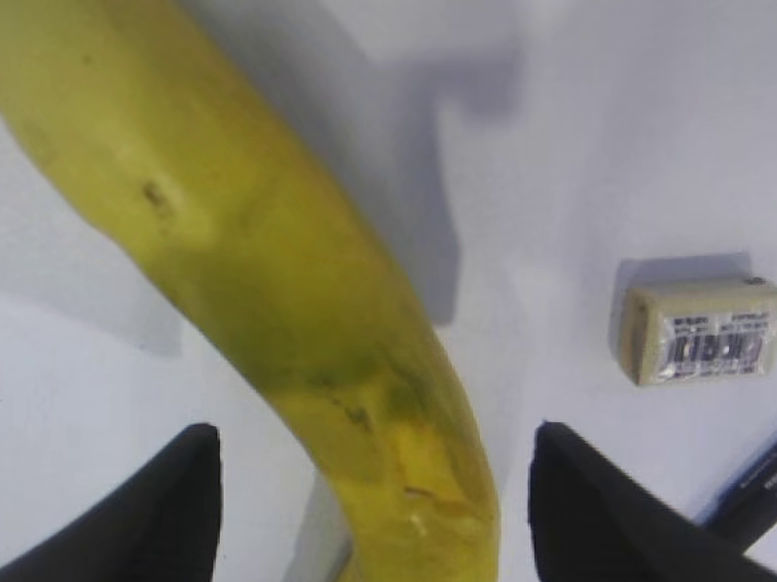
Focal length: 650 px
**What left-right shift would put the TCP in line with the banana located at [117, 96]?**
3.7 centimeters left

